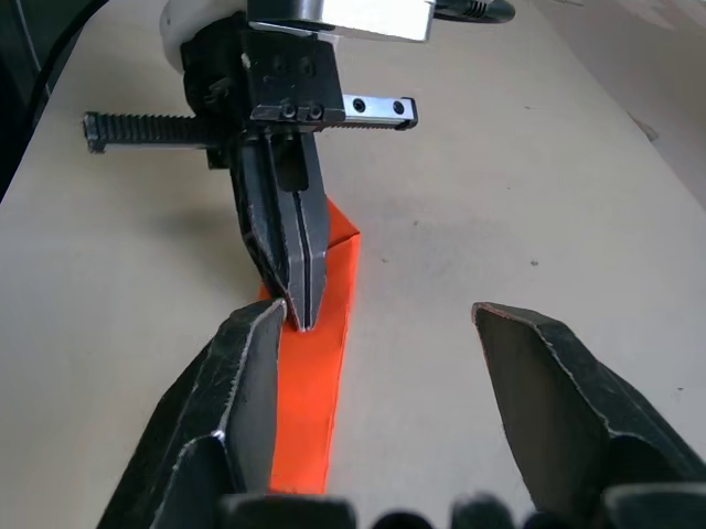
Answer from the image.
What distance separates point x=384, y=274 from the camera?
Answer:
Around 19.8cm
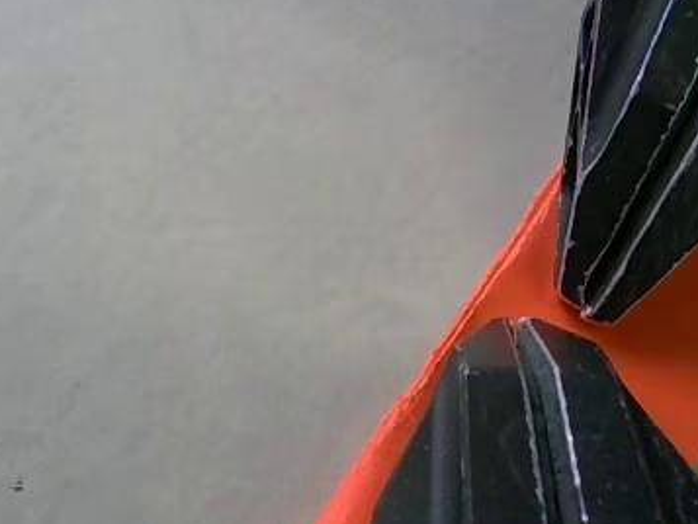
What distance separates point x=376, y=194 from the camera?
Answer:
Around 11.7cm
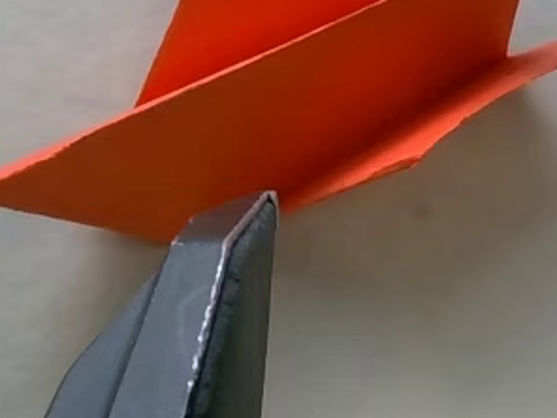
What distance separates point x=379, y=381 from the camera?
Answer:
Around 14.6cm
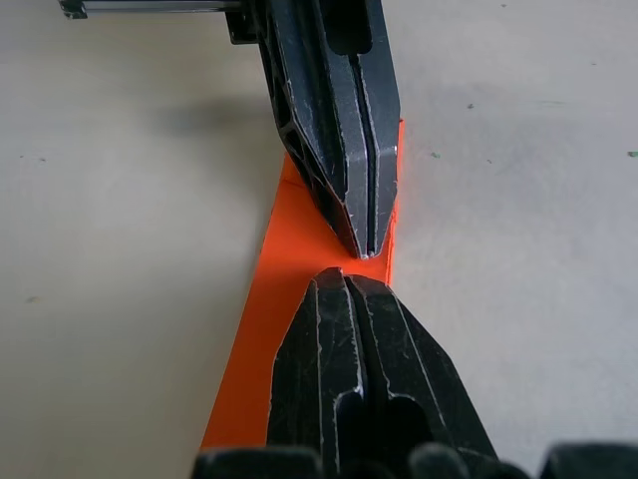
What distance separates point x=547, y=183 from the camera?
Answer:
Around 13.2cm
